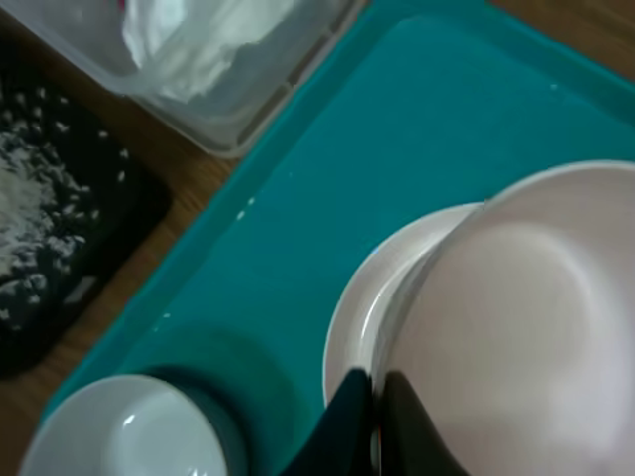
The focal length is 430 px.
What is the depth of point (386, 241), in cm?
24.9
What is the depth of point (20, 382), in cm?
29.0
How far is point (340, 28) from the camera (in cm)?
29.7
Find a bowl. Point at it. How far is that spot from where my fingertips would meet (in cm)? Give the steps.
Where the fingertips would meet: pixel (373, 393), depth ~ 9.5 cm
Bowl: pixel (130, 427), depth ~ 26.6 cm
Forward = object depth - fingertip depth = 26.6 - 9.5 = 17.1 cm
Right of the fingertips ~ -15.3 cm
Down from the fingertips ~ 8.5 cm
Total distance = sqrt(forward**2 + right**2 + down**2) = sqrt(17.1**2 + (-15.3)**2 + 8.5**2) = 24.5 cm
